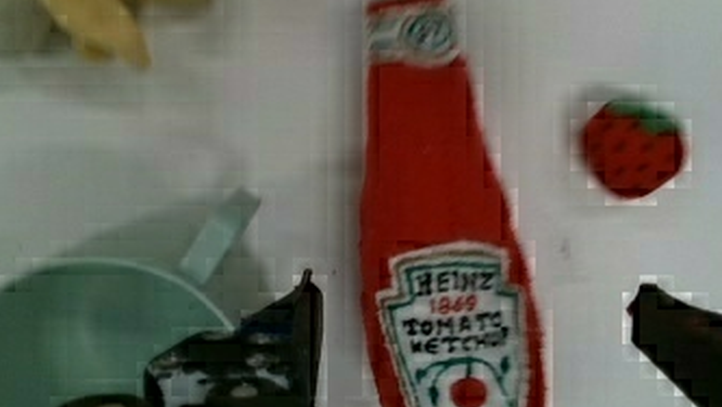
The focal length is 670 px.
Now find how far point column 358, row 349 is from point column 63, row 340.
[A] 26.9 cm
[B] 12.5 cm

B

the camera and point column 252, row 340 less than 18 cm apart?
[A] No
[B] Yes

B

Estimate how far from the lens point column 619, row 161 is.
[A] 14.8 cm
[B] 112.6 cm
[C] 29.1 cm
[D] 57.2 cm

C

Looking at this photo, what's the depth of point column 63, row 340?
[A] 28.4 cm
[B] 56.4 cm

A

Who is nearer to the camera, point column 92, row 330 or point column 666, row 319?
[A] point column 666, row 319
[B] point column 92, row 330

A

